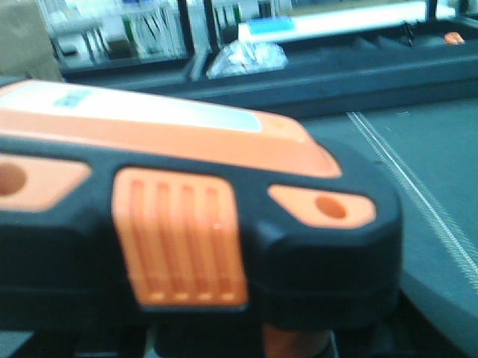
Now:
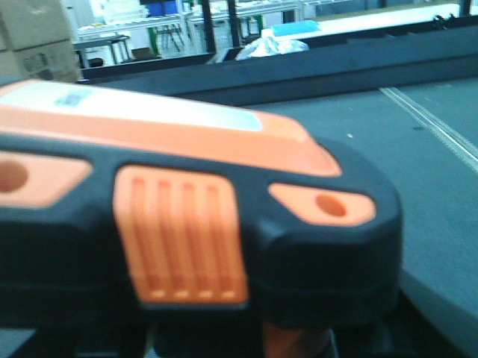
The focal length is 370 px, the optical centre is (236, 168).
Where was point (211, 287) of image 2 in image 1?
moved
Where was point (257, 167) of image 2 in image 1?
moved
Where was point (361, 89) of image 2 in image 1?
[331, 113]
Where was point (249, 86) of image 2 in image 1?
hidden
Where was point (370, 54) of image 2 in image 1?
[338, 84]
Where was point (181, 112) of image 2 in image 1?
on the gripper
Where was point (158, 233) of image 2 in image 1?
moved
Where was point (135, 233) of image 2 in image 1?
moved
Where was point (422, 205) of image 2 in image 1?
hidden
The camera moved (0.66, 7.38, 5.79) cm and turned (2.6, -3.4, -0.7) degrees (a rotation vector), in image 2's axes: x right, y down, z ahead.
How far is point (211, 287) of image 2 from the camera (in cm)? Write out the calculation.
In image 1: it moved, so can't triangulate
Estimated depth ≈ 6.6 cm
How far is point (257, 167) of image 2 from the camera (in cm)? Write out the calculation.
In image 1: it moved, so can't triangulate
Estimated depth ≈ 7.1 cm
